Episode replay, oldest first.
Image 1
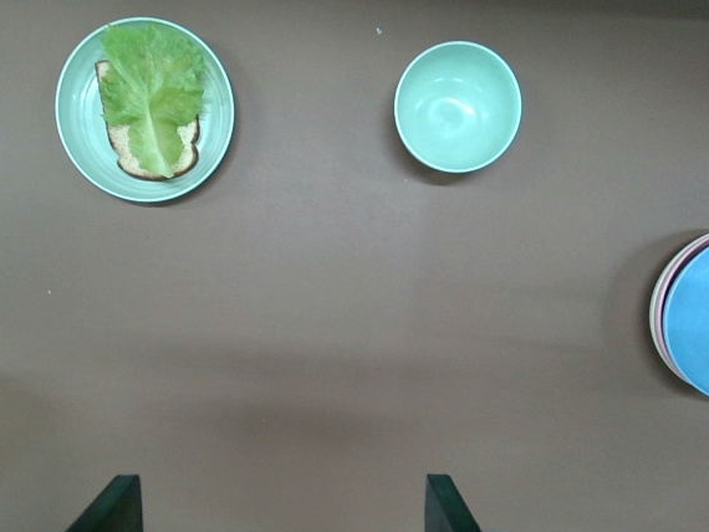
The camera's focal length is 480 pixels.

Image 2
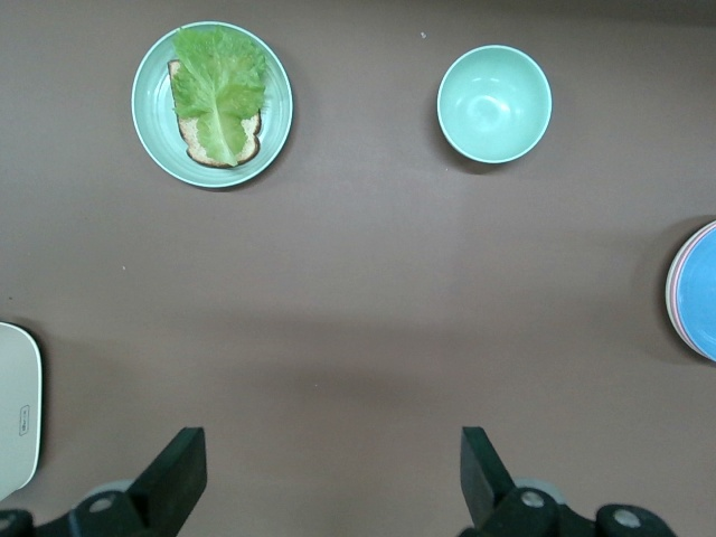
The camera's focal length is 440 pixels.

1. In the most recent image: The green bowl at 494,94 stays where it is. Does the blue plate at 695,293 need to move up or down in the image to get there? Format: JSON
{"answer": "up"}
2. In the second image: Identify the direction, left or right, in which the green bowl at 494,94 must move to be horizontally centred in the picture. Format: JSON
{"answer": "left"}
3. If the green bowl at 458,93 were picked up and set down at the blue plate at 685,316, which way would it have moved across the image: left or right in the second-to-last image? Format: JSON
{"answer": "right"}
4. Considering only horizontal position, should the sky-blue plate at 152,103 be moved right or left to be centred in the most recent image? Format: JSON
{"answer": "right"}
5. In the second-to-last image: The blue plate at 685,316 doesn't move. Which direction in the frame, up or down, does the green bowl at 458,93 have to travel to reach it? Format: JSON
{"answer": "down"}
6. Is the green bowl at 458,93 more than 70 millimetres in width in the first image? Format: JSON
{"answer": true}
